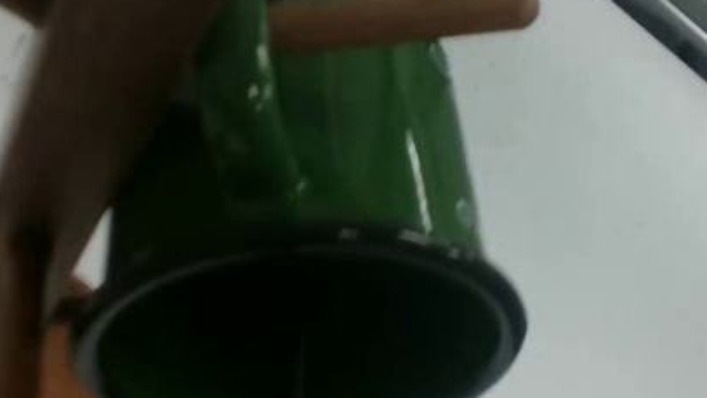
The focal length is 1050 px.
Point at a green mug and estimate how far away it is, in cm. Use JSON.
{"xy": [296, 230], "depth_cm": 18.3}
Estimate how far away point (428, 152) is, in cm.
20.6
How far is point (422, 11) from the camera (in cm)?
17.9
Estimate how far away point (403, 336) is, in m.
0.240
